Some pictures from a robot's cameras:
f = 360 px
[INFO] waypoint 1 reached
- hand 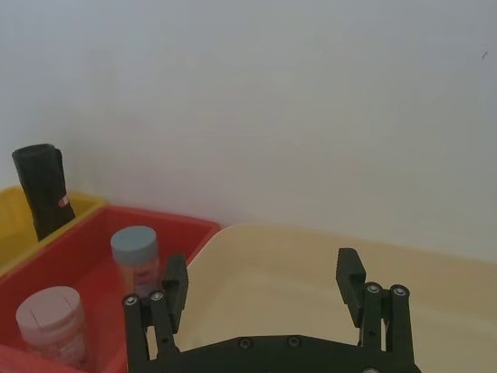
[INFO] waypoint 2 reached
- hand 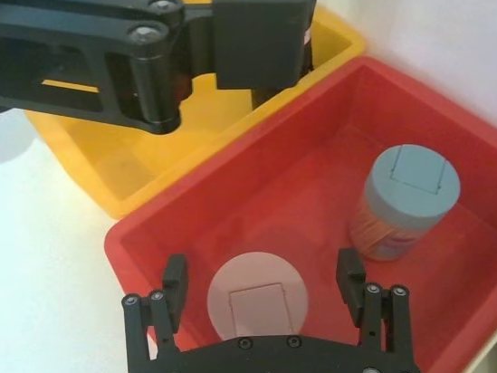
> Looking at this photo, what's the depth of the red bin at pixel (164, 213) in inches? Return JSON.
{"value_in": 9}
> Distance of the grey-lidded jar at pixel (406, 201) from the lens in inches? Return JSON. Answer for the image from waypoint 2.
{"value_in": 8}
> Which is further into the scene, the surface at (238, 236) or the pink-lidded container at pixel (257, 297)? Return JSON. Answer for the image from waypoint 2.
{"value": "surface at (238, 236)"}
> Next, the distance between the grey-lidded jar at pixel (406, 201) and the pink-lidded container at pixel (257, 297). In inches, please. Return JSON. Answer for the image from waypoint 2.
{"value_in": 4}
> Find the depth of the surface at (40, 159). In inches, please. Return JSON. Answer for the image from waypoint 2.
{"value_in": 13}
